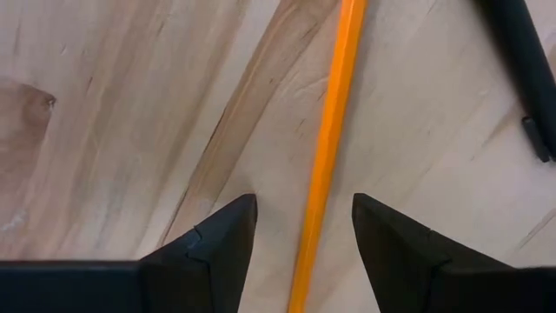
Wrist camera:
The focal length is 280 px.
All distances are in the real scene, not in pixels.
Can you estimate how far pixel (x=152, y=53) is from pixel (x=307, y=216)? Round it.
7 cm
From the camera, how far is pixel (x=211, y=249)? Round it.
6 cm
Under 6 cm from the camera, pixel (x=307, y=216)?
no
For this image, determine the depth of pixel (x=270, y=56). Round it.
7 cm
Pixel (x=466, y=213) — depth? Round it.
11 cm
